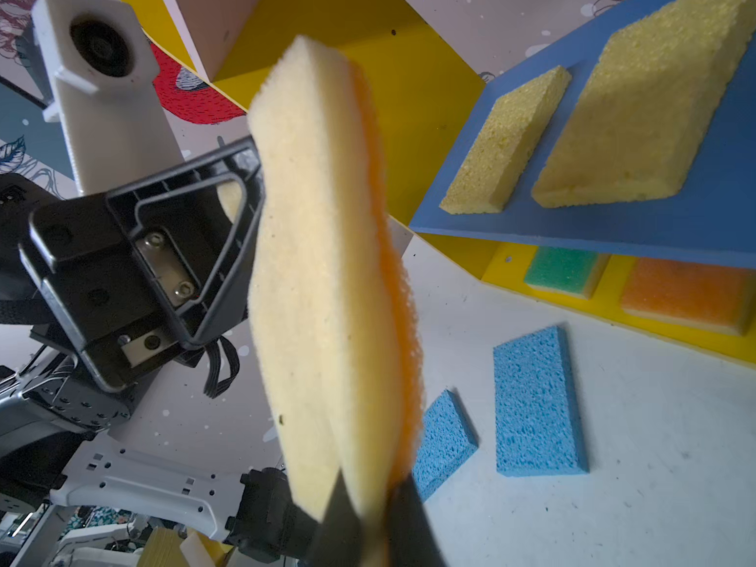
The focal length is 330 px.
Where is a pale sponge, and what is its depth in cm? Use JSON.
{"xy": [631, 136], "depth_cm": 16.9}
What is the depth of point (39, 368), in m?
0.247
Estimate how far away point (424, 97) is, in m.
0.399
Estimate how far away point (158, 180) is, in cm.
11.6
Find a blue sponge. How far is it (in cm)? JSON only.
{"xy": [540, 443], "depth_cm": 28.0}
